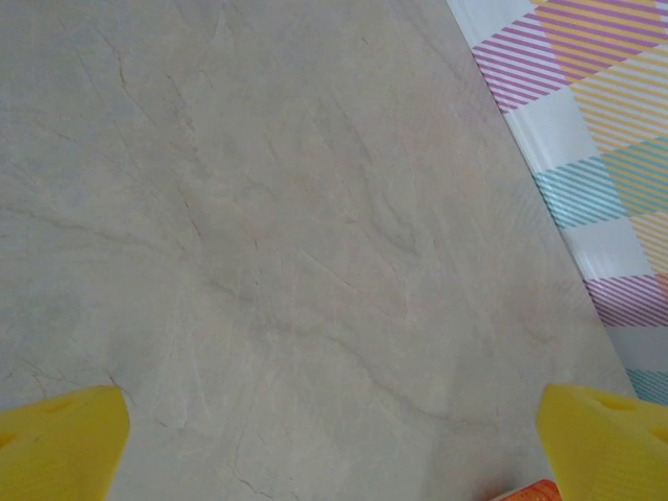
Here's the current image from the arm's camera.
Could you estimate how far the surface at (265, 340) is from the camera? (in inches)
11.4 inches.
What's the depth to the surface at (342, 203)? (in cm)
34.5 centimeters.
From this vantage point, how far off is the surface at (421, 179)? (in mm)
402 millimeters.
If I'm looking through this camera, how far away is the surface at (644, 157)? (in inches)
17.1 inches.
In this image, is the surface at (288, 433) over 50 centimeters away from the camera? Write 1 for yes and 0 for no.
0
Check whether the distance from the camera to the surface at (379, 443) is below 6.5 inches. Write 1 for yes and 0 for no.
0
